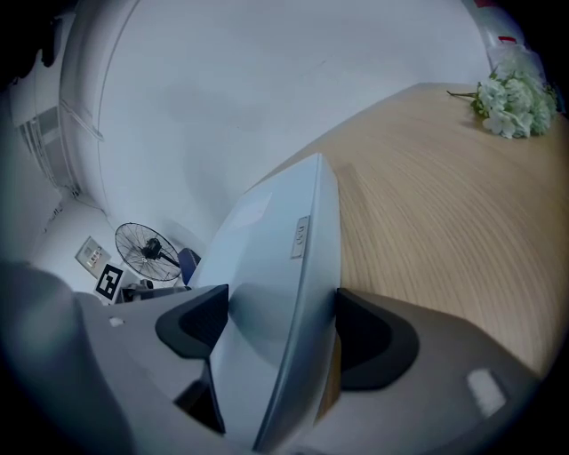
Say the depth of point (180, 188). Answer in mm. 718 millimetres.
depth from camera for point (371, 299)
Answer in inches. 2.1 inches.
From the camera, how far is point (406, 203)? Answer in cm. 10.8 centimetres.
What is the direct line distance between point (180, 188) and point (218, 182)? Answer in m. 0.295 metres.
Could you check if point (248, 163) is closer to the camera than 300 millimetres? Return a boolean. False
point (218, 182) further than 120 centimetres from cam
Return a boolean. False
